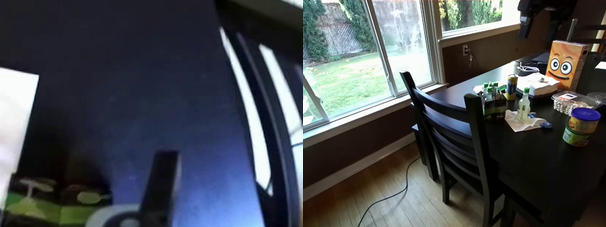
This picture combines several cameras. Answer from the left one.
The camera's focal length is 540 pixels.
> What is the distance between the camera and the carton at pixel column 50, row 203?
23.5 in
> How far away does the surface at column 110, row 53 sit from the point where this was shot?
22.3 in
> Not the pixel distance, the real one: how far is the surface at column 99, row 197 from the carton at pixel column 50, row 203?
2.2 in
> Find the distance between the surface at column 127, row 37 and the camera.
22.0 in
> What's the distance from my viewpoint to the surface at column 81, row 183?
24.9 in
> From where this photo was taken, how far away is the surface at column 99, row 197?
24.7 in
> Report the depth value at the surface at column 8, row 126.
23.2 in
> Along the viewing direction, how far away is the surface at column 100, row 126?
23.7 in
